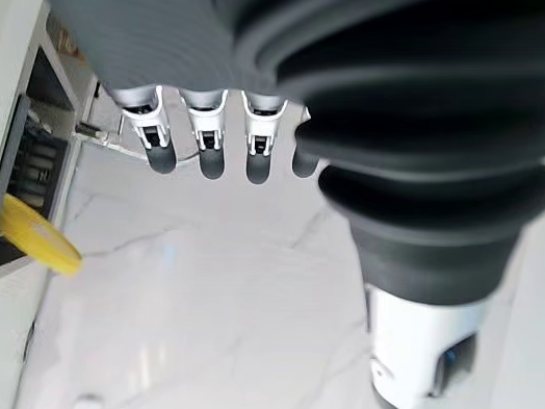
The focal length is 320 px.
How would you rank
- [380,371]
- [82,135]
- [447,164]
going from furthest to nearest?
1. [82,135]
2. [380,371]
3. [447,164]

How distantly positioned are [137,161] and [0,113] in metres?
0.495

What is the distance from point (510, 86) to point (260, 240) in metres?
0.922

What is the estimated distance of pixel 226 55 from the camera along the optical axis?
0.073 metres

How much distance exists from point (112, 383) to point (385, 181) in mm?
1006

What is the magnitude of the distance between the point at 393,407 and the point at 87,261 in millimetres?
873

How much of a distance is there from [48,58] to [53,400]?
809 millimetres

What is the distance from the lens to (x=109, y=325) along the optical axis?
0.815 metres

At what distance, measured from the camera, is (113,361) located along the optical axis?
0.819m

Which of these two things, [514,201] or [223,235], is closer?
[514,201]

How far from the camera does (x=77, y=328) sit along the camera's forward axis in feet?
2.584

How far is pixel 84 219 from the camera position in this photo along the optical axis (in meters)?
0.795

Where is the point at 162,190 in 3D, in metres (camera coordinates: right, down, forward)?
(-0.296, -0.034, 0.861)

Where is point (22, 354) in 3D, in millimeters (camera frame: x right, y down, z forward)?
(-609, 364, 742)

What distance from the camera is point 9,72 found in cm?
34.7

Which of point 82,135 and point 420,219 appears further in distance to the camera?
point 82,135

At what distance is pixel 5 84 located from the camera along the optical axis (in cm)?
34.3

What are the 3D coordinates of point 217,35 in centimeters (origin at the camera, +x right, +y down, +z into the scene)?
(-1.1, -3.3, 6.7)

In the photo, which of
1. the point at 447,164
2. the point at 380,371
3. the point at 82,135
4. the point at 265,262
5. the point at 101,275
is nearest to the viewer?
the point at 447,164

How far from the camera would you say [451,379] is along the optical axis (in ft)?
0.247

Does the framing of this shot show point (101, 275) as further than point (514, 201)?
Yes

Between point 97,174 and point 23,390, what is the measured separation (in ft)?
1.850

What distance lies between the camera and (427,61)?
1.94 inches
